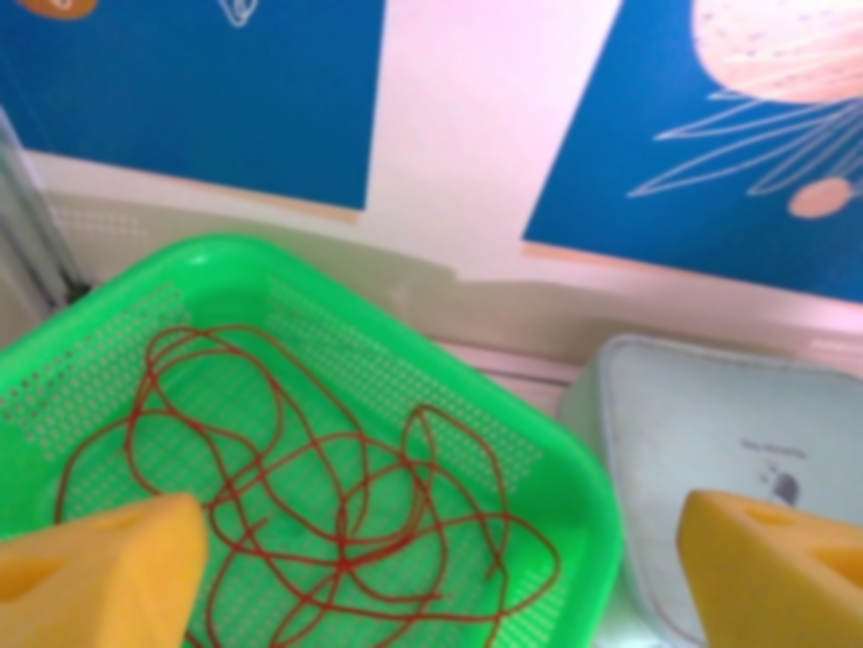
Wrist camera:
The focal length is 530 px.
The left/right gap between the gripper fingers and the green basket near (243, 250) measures 147 mm to the left.
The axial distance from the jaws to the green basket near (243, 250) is 315 mm.
